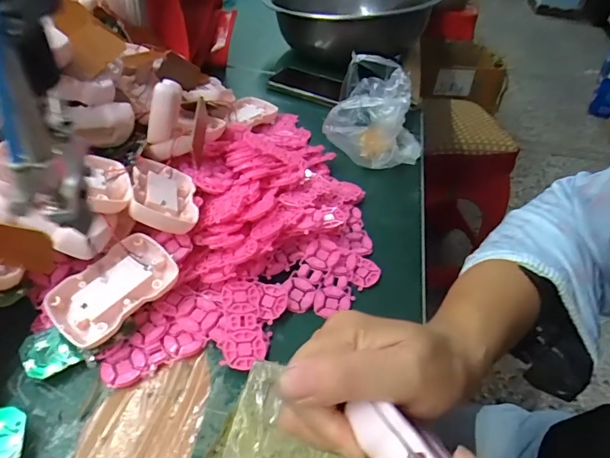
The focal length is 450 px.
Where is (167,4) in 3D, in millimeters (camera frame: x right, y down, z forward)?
(-185, -303, 605)

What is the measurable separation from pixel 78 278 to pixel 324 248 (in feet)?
0.664

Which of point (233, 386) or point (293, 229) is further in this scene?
point (293, 229)

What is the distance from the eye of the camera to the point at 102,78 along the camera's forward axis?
387mm

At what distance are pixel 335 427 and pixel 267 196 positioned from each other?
25.2cm

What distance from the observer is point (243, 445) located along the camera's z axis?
10.51 inches

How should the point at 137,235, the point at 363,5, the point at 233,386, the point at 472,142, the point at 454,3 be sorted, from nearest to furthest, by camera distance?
the point at 233,386 < the point at 137,235 < the point at 363,5 < the point at 472,142 < the point at 454,3

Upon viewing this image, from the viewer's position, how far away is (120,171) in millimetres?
361

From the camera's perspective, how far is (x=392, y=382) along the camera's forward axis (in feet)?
0.632

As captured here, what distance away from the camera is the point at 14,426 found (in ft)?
0.897

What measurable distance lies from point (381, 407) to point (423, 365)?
0.026 meters

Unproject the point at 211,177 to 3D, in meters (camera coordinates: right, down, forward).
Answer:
(-0.090, -0.049, 0.433)

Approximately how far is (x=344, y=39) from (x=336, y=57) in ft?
0.125

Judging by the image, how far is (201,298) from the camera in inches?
14.31

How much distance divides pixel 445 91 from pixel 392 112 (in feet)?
4.666

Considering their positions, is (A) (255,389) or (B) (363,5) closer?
(A) (255,389)

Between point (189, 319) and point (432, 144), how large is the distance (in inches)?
33.56

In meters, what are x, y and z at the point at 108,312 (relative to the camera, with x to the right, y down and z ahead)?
(-0.145, 0.062, 0.331)

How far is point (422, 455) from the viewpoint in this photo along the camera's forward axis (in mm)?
175

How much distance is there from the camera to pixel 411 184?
530 mm

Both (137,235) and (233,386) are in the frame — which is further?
(137,235)

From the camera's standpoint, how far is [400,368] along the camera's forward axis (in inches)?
7.68

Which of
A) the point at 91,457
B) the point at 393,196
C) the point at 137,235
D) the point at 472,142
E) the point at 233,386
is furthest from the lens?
the point at 472,142
